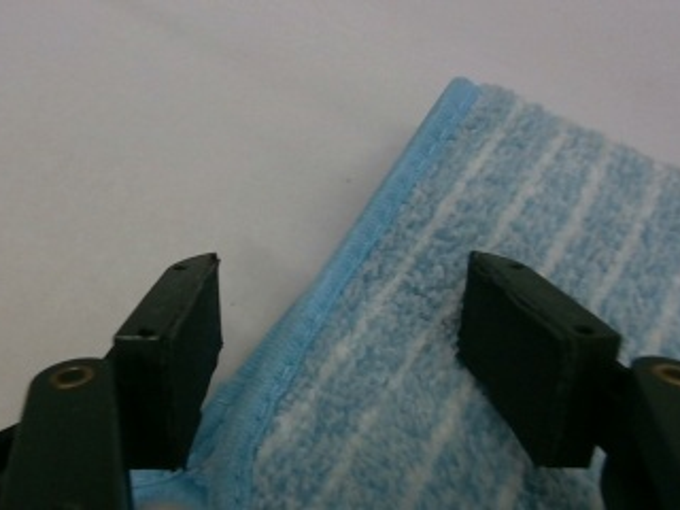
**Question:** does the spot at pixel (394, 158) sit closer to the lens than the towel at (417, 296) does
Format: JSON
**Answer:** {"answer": false}

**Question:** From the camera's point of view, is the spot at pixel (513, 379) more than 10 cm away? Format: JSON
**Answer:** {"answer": false}

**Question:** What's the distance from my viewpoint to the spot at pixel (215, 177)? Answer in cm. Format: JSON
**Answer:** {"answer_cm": 14.2}

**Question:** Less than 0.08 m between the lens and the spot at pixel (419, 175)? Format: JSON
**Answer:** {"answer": false}

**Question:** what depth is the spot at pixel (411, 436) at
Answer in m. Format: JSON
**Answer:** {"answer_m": 0.087}

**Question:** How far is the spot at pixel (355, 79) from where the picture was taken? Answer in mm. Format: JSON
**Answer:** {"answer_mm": 166}

